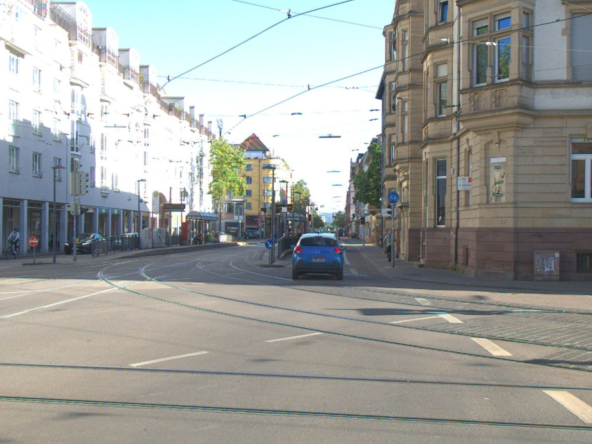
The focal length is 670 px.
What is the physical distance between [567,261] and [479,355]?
14.5 metres

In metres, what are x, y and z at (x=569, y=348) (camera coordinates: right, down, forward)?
(4.00, 1.77, 9.55)

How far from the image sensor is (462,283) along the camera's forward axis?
21.3 meters

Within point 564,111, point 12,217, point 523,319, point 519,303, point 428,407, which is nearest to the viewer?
point 428,407

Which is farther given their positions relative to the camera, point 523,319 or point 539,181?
point 539,181

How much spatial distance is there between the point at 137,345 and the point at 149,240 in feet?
124

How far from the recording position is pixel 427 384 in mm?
7546

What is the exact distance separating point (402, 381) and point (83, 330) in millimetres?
6080

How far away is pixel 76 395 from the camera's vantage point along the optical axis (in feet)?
23.7

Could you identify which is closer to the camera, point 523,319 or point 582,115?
point 523,319

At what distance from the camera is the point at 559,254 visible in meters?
21.7

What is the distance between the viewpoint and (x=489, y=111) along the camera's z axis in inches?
884

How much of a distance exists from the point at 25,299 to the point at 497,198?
50.3 feet

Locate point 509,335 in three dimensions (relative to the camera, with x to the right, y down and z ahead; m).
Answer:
(3.46, 1.76, 10.65)

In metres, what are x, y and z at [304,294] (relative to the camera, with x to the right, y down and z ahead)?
(0.21, 1.78, 17.27)

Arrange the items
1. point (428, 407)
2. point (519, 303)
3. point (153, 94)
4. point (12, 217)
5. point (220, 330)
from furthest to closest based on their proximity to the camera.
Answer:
point (153, 94)
point (12, 217)
point (519, 303)
point (220, 330)
point (428, 407)

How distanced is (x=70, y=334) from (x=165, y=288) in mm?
7421

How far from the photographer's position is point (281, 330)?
1152 centimetres

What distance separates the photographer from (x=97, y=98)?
192 ft

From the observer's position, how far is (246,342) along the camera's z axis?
33.3ft

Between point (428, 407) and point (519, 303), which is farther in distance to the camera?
point (519, 303)

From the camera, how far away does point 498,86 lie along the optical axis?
73.2 feet

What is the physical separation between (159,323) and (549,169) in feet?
50.4
